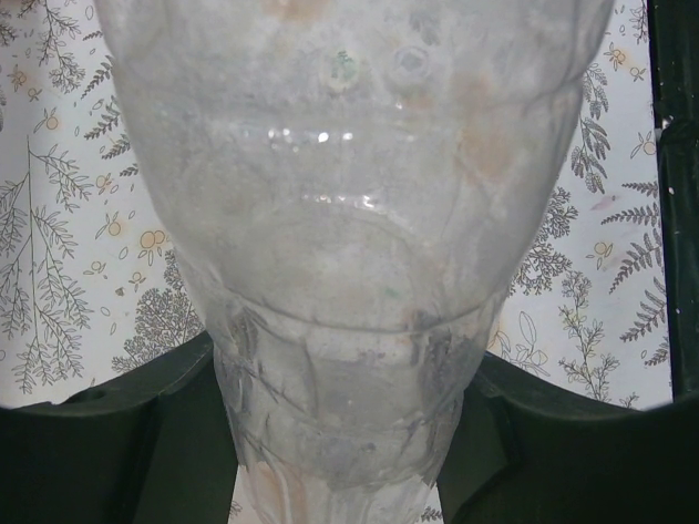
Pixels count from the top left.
deeper of the surface at [522, 279] and the surface at [143, 445]: the surface at [522, 279]
distance camera to the surface at [150, 371]: 0.09 metres
the surface at [550, 363] z distance from camera: 0.26 metres
estimated depth of the surface at [618, 502]: 0.05 metres
the surface at [38, 105] range from camera: 0.29 metres
the surface at [83, 263] depth from viewpoint: 0.28 metres
true distance the surface at [550, 363] to the surface at [522, 279]: 0.05 metres
